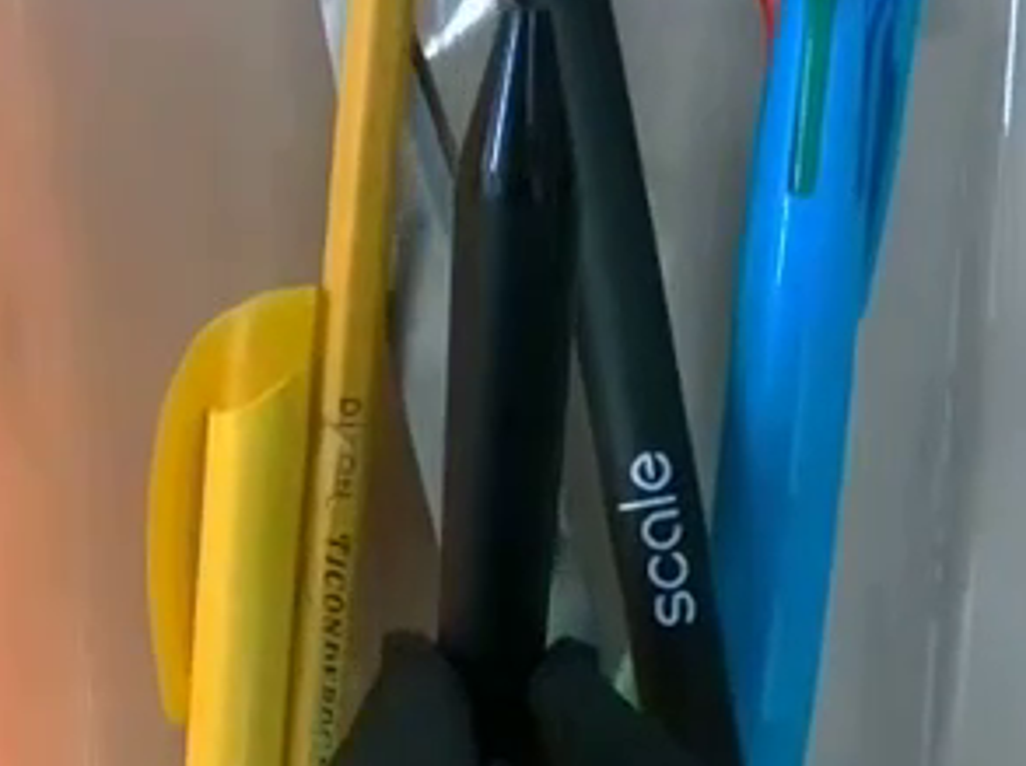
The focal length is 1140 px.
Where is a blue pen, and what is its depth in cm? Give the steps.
Pixel: (814, 327)
Opposite edges: (732, 337), (857, 353)
Apparent size = √((857 − 732)² + (353 − 337)²) = 126 px
Physical size ≈ 1.4 cm
Distance = focal length × physical size ÷ apparent size = 1140 × 1.4 ÷ 126 = 12.7 cm
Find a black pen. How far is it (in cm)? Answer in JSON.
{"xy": [495, 362], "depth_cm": 8.9}
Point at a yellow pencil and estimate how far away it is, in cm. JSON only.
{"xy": [351, 257], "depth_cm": 12.2}
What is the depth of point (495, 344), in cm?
8.9
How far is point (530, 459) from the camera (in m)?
0.09
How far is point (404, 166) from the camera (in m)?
0.12
